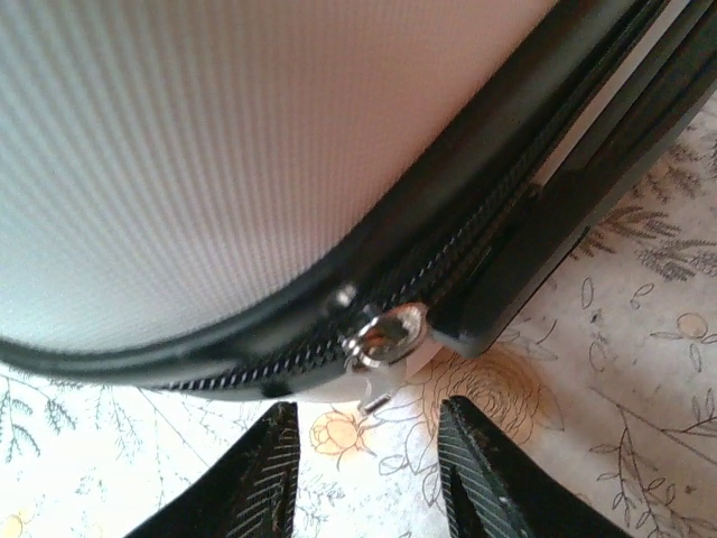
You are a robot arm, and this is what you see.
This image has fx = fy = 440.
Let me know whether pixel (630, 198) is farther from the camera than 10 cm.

Yes

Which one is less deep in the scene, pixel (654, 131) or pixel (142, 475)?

Pixel (654, 131)

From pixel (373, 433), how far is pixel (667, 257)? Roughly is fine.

13 cm

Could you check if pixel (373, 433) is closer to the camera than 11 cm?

No

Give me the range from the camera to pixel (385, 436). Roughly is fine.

16 cm

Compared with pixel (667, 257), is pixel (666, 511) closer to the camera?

Yes

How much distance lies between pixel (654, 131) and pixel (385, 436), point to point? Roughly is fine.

13 cm

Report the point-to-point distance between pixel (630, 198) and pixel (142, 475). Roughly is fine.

23 cm

